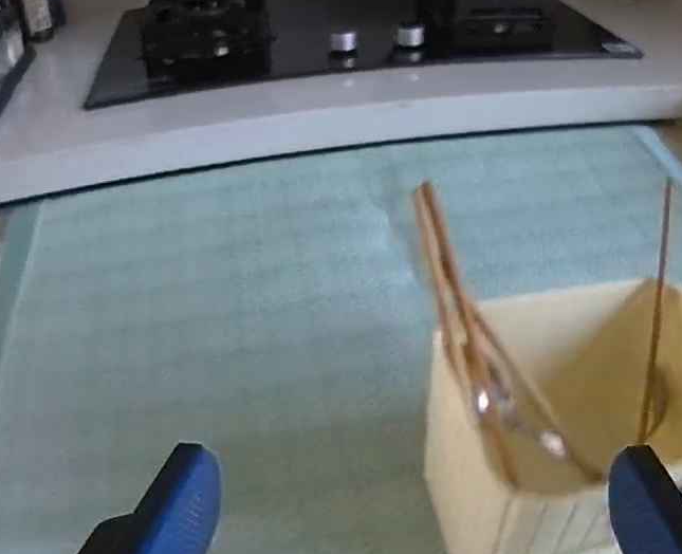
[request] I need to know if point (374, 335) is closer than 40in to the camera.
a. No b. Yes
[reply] b
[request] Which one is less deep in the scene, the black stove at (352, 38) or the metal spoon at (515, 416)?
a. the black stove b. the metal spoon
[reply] b
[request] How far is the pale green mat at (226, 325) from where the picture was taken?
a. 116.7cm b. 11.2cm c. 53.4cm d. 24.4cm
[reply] c
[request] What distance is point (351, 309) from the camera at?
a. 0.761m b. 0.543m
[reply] b
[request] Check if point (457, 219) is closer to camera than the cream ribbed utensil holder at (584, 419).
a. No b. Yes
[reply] a
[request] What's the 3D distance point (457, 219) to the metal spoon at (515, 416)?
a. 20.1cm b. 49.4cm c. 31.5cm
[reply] c
